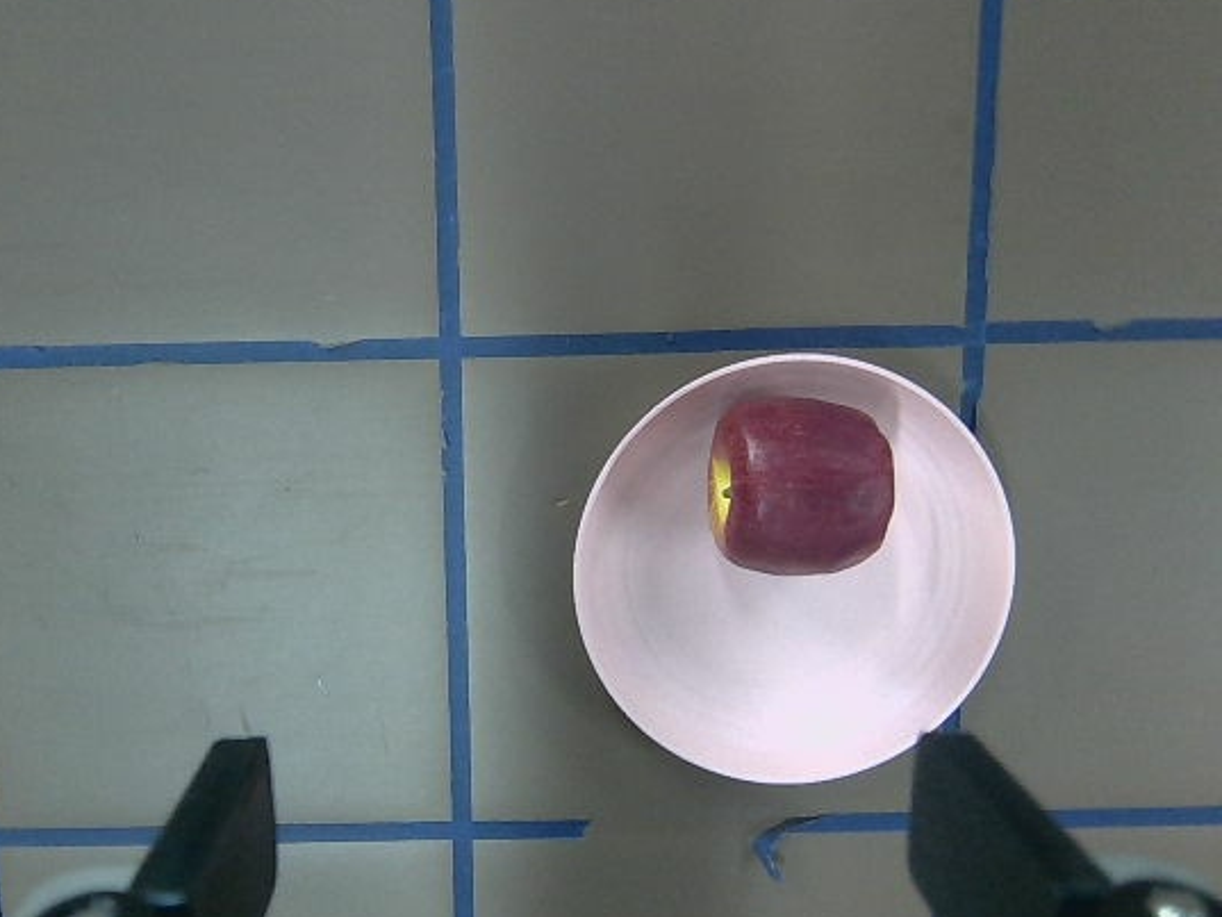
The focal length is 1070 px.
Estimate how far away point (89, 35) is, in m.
0.463
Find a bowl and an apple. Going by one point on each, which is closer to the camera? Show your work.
Bowl: pixel (779, 681), depth ≈ 50.3 cm
Apple: pixel (799, 465), depth ≈ 41.6 cm
Compare the depths: 41.6 < 50.3
Closer to the camera: apple
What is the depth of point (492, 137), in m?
0.470
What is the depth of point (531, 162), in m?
0.471
